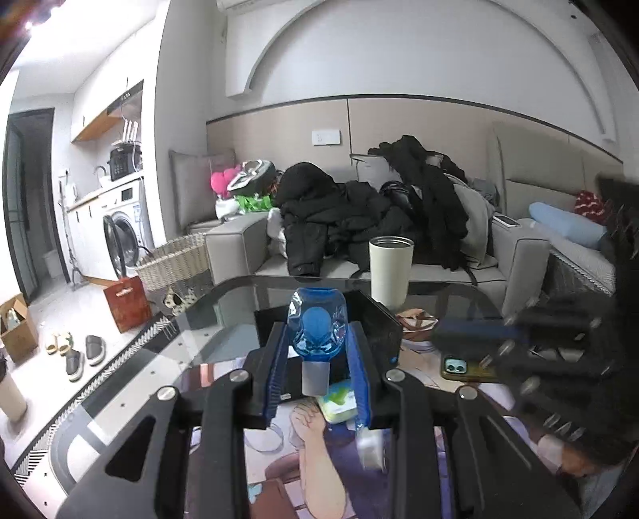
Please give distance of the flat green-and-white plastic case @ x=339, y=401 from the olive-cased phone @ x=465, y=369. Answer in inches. 7.0 in.
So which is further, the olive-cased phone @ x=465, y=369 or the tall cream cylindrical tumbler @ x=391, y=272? The tall cream cylindrical tumbler.
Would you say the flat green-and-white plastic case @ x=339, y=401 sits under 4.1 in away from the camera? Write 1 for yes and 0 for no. 0
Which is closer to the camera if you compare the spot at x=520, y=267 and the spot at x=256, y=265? The spot at x=520, y=267.
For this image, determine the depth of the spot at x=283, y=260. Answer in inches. 39.8 in.
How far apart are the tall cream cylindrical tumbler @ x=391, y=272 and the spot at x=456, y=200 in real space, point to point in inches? 22.6 in.
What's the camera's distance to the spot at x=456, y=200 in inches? 30.6 in.
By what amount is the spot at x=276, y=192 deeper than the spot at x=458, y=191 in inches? 13.2 in.
